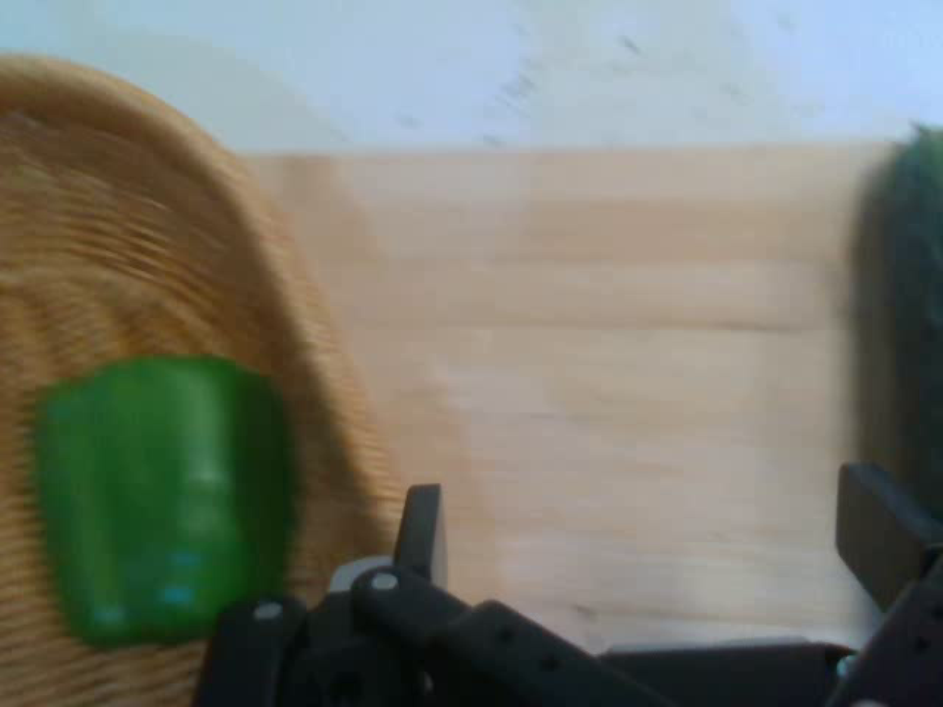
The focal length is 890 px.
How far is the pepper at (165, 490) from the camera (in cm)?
24.9
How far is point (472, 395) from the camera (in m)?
0.30
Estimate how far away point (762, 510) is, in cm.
28.2
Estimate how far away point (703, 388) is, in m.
0.30
